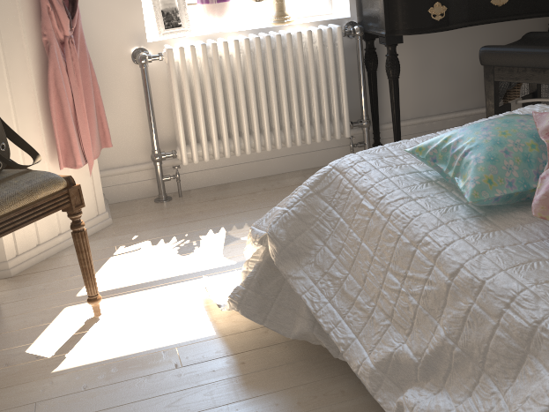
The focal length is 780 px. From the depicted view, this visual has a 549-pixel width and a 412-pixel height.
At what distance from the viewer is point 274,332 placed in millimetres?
2249

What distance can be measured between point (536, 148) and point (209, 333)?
112 centimetres

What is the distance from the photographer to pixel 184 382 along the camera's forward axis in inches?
80.9

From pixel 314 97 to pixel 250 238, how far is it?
1.37m

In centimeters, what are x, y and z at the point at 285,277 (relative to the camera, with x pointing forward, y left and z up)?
(194, -3, -17)

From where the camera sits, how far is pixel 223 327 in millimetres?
2311

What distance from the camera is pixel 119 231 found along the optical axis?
10.4 ft

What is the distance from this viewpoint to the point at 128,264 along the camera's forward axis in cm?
285

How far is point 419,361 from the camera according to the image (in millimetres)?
1427

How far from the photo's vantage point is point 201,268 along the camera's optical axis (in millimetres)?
2736

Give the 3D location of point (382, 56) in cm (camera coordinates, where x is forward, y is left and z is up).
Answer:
(368, -52, 72)

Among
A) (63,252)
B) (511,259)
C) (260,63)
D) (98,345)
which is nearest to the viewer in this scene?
(511,259)

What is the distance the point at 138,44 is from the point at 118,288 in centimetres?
122

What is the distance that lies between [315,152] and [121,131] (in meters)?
0.92

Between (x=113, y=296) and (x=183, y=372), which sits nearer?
(x=183, y=372)

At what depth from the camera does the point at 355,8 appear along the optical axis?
3577 mm

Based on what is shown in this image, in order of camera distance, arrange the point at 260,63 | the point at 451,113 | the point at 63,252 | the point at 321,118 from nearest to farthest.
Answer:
the point at 63,252 → the point at 260,63 → the point at 321,118 → the point at 451,113

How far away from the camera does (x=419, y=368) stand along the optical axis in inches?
55.9

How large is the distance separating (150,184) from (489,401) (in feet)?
8.34

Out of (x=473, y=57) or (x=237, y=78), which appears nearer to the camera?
(x=237, y=78)

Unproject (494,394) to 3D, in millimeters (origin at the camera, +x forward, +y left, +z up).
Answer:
(1208, -338, -288)

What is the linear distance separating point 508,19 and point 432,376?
2.42 m

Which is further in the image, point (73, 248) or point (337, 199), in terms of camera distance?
point (73, 248)
